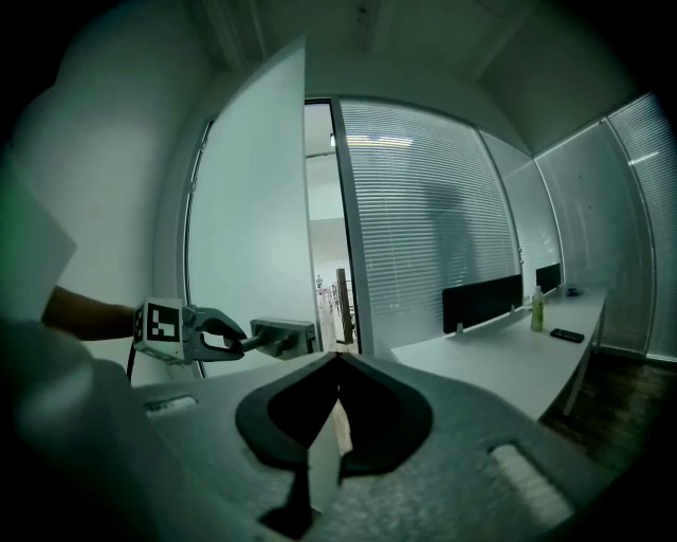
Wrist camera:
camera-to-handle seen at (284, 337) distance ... 27 centimetres
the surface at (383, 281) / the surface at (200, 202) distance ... 104 centimetres
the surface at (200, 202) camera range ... 66 centimetres
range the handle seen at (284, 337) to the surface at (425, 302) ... 69 centimetres
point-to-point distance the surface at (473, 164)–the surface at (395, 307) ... 113 centimetres
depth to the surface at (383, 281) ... 71 centimetres
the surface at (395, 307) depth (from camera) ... 71 centimetres
